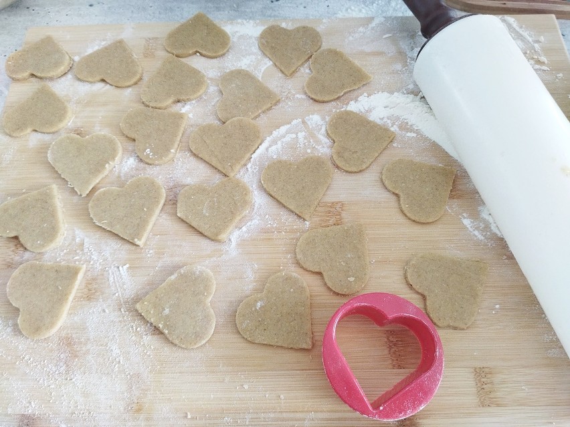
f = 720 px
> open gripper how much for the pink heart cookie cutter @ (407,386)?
~73 millimetres
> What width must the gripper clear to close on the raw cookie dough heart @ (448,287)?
~51 millimetres
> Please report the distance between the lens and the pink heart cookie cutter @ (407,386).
~400 millimetres
